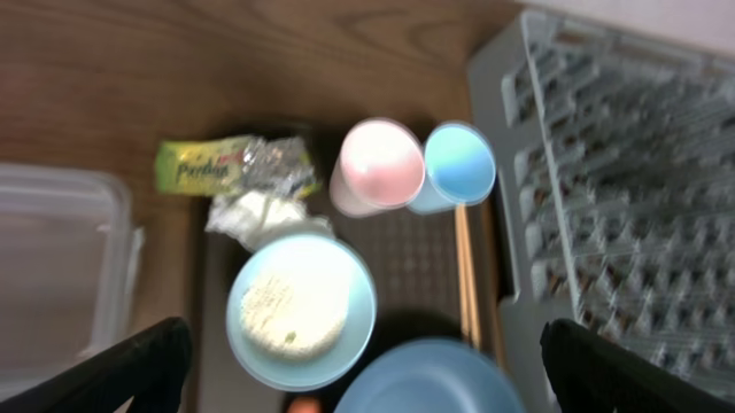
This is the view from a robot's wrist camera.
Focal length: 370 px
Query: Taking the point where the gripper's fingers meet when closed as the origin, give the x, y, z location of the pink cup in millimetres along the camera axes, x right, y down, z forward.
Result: 6, -55, 250
